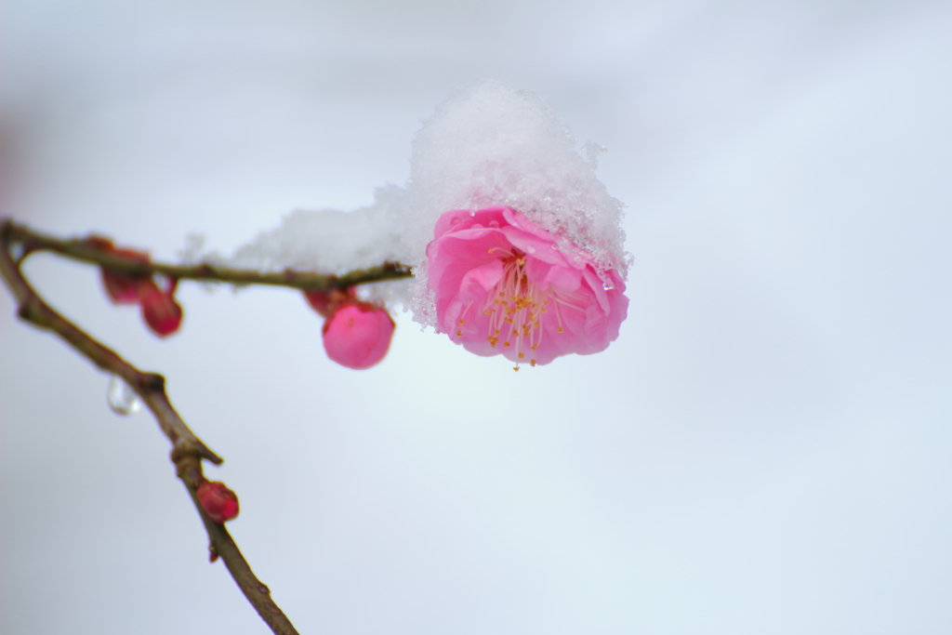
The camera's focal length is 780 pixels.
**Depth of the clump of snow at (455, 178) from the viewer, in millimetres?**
86 millimetres

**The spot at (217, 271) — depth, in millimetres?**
93 millimetres

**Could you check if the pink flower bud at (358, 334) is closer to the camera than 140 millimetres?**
yes

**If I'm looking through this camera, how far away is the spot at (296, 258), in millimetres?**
100 millimetres

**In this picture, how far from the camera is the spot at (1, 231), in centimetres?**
8.8 centimetres

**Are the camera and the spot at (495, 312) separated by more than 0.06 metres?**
yes

